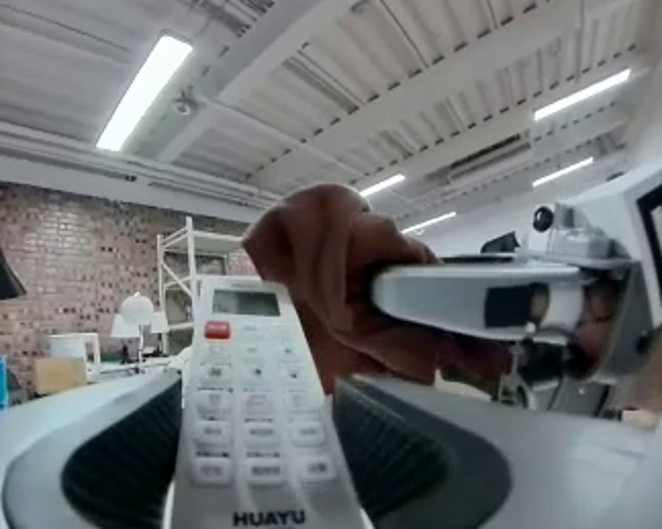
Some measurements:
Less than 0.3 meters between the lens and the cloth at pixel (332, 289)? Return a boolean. True
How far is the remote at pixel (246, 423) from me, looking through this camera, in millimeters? About 87 millimeters.
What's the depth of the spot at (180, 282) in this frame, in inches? About 103 inches.
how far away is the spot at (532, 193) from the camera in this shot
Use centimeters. About 536 centimeters.
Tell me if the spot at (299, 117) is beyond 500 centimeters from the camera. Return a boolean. False
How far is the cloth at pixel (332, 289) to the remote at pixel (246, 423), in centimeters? About 8 centimeters.
